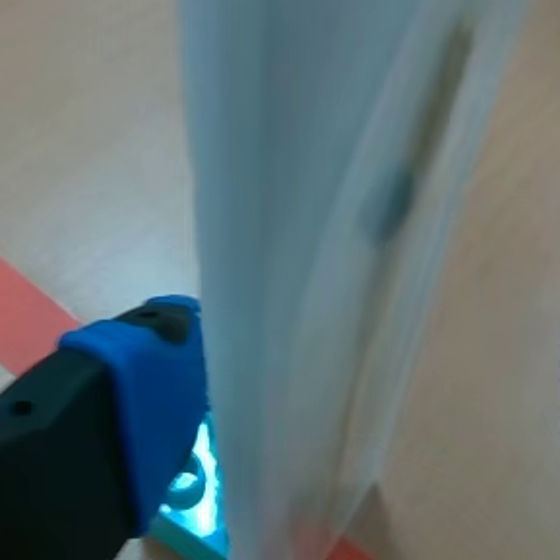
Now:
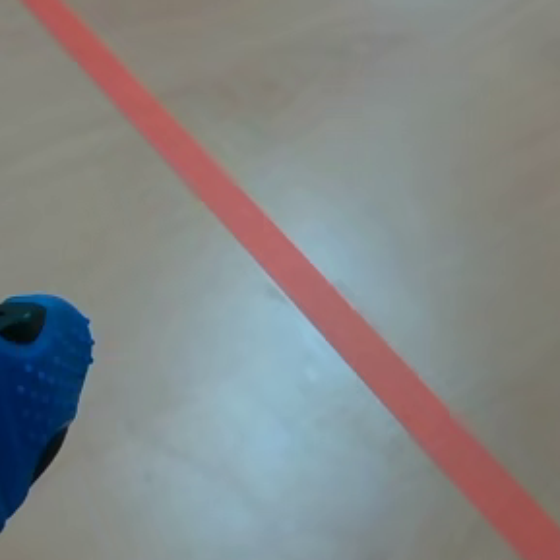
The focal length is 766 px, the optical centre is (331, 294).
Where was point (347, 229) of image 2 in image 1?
[47, 178]
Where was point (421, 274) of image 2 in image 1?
[178, 231]
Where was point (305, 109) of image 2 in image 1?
out of view
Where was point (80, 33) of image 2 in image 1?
out of view
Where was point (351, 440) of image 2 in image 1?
out of view
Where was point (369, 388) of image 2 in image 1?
hidden
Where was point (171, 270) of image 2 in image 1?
out of view
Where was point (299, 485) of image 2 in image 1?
out of view
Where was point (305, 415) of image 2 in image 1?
out of view
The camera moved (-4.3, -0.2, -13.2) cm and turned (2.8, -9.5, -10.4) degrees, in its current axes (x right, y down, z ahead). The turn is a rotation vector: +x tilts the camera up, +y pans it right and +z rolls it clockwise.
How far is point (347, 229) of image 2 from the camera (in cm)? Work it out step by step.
Match in image 1: (47, 178)
Lens distortion: small
With the camera's turn undone = (47, 178) rotated by (-2.8, 9.5, 10.4) degrees = (206, 184)
Parallax in x = 206 − 347 = -141 px
Pixels from centre = 206 − 331 = -125 px
Depth = (focal length × move right − pixels from centre × move ahead) / parallax = (766 × (-4.3) − (-125) × (-13.2)) / (-141) = (-3293.8 − 1650) / (-141) = -4943.8 / (-141) = 35.1 cm
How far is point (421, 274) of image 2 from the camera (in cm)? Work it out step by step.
Match in image 1: (178, 231)
Lens distortion: small
With the camera's turn undone = (178, 231) rotated by (-2.8, 9.5, 10.4) degrees = (317, 255)
Parallax in x = 317 − 421 = -104 px
Pixels from centre = 317 − 331 = -14 px
Depth = (focal length × move right − pixels from centre × move ahead) / parallax = (766 × (-4.3) − (-14) × (-13.2)) / (-104) = (-3293.8 − 184.8) / (-104) = -3478.6 / (-104) = 33.4 cm
